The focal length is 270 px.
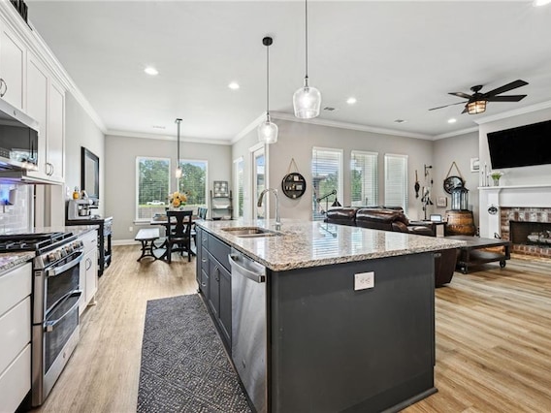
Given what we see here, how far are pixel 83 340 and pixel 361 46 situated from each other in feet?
13.4

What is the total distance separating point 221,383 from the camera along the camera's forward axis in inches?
68.9

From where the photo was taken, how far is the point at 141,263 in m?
4.97

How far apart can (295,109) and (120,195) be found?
6170 millimetres

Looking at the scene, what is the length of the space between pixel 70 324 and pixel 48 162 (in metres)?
1.74

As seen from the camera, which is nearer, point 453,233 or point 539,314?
point 539,314

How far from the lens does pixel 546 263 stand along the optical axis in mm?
4967

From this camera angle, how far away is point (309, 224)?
291 centimetres

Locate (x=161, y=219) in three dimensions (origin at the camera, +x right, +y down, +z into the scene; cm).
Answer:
(-239, 27, 569)

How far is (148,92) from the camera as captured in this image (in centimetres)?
449

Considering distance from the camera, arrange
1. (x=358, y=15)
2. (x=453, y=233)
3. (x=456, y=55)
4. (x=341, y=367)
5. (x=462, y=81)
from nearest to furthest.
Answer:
(x=341, y=367) < (x=358, y=15) < (x=456, y=55) < (x=462, y=81) < (x=453, y=233)

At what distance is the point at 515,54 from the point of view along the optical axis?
3490mm

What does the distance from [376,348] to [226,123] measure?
5.77 m

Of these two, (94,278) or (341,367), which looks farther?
(94,278)

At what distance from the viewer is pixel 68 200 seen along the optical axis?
3.98 m

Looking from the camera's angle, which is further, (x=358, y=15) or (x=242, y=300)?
(x=358, y=15)

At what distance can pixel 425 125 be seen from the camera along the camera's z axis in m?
6.71

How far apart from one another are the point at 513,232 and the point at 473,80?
11.3 ft

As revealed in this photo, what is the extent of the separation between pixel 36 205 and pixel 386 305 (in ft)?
12.3

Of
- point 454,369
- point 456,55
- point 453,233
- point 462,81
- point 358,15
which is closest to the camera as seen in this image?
point 454,369

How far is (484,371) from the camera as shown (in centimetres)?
188

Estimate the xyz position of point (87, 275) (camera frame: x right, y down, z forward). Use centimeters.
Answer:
(-188, 69, 270)

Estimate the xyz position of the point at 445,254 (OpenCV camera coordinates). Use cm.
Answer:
(215, 61, 352)
